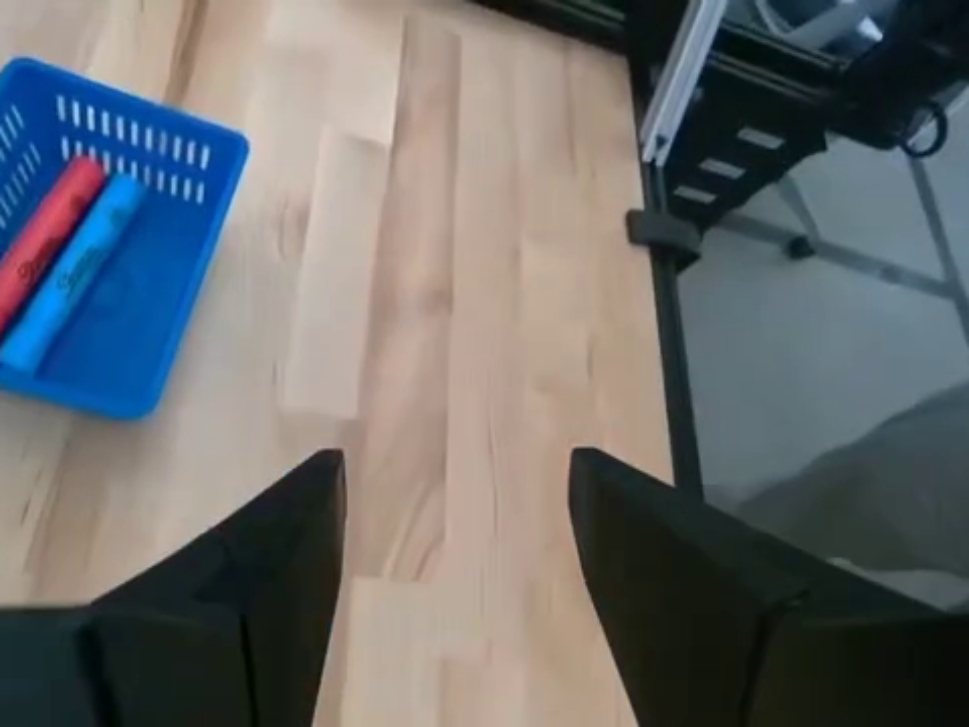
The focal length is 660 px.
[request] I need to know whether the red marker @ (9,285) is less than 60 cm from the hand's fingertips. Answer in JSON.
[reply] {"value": true}
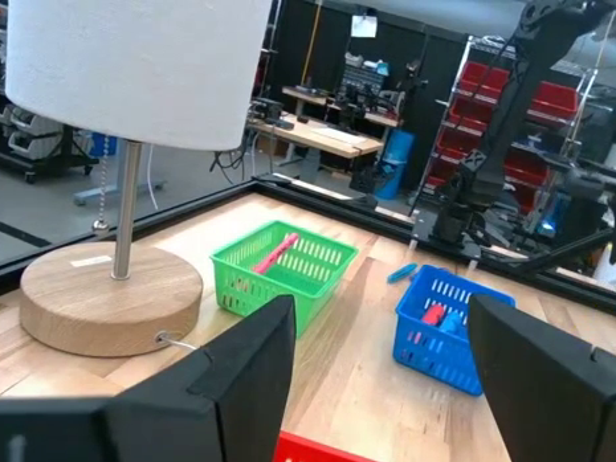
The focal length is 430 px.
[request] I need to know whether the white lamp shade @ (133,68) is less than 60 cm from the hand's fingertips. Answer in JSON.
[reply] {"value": true}
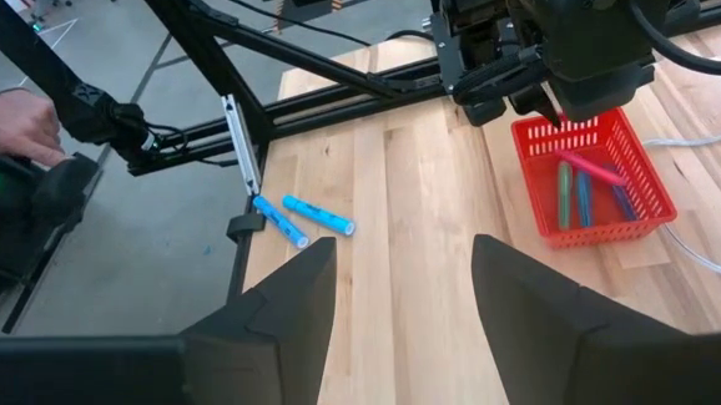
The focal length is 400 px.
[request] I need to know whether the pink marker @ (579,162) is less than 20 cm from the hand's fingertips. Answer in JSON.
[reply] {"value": false}
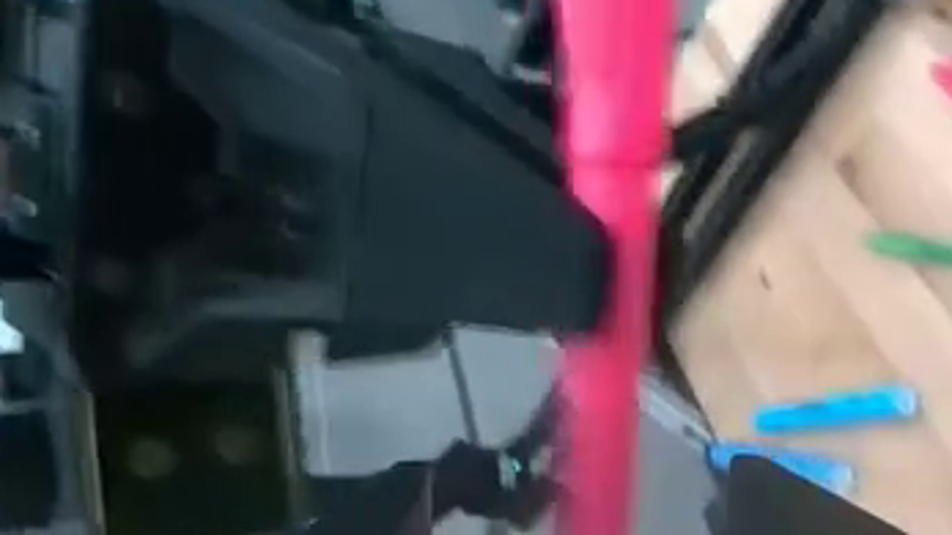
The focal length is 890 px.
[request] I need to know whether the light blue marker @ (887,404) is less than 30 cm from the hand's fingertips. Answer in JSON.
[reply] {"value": false}
